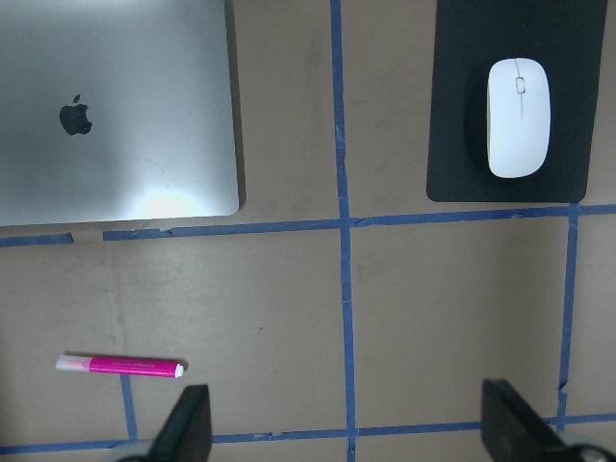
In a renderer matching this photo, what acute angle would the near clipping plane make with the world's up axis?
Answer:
79 degrees
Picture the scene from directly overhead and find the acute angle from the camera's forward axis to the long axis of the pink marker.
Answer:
86 degrees
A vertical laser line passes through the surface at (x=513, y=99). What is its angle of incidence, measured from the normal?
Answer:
9 degrees
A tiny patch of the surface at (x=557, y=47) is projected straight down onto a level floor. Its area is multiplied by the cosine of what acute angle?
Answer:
0 degrees
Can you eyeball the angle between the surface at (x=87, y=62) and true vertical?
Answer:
90 degrees
